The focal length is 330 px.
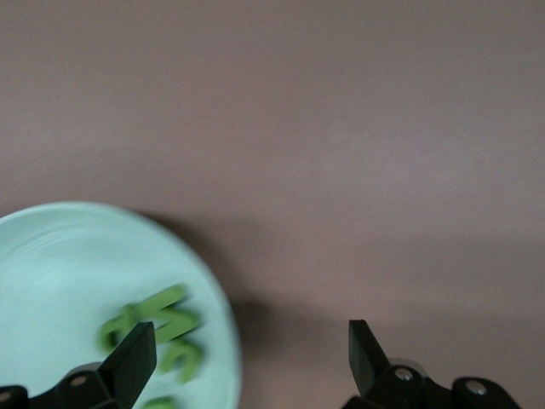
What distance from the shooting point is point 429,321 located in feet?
0.728

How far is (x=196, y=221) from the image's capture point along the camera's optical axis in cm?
22.0

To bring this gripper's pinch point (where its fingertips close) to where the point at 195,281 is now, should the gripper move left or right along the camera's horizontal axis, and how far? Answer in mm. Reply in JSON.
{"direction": "left", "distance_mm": 40}

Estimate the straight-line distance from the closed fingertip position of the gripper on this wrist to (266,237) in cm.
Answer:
6.9

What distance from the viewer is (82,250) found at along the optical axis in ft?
0.697

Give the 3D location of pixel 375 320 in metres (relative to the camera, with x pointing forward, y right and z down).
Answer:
(0.222, 0.069, 0.078)

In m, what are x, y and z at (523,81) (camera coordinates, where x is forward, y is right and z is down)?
(0.218, 0.167, -0.083)

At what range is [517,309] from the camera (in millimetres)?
221

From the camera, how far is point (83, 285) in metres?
0.214

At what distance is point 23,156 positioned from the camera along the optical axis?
22.1 centimetres

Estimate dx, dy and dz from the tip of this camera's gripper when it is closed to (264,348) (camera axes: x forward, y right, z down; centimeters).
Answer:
(5.8, 0.4, 3.7)

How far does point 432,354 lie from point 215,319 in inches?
5.82

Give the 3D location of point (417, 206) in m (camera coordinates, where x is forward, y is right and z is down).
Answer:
(0.220, 0.096, 0.000)

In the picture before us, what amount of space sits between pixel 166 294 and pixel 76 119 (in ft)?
0.433

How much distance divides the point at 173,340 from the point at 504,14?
1.003 feet

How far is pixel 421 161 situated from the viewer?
22.0 cm

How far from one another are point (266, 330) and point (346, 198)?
104mm

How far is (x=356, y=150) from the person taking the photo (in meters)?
0.220

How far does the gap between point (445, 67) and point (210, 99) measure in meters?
0.158

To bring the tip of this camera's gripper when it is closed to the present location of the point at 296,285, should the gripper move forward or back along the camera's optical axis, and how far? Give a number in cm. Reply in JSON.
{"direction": "forward", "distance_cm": 5.8}

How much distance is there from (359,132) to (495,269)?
0.131m

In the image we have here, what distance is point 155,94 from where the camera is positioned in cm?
22.0
